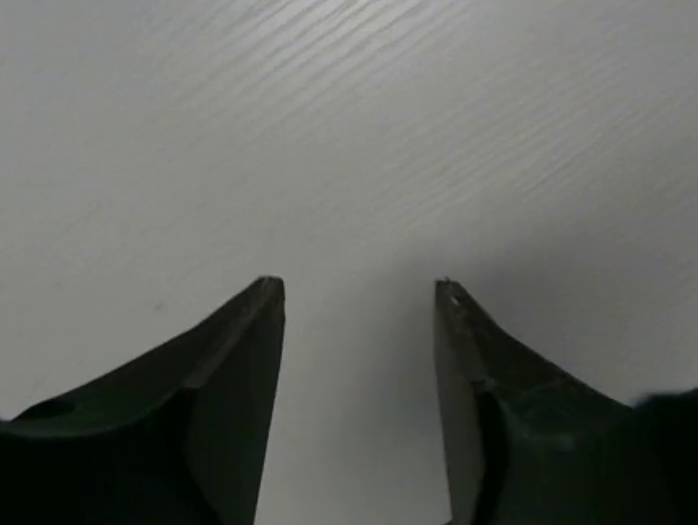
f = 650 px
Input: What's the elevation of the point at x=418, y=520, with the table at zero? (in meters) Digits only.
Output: 0.000
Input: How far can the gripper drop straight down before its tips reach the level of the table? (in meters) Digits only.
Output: 0.083
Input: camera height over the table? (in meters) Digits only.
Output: 0.224
